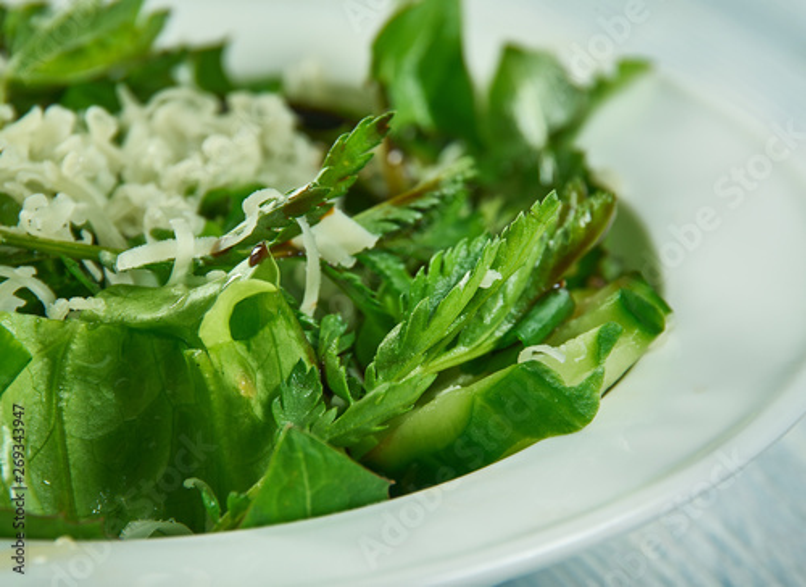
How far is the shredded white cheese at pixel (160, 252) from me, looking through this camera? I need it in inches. 8.2 inches
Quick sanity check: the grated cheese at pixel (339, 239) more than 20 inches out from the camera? no
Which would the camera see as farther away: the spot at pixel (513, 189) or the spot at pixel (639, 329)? the spot at pixel (513, 189)
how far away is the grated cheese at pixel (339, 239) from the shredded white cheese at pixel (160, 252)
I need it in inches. 1.0 inches
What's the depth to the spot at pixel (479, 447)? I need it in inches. 8.0 inches
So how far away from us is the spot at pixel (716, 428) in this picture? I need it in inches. 7.8 inches
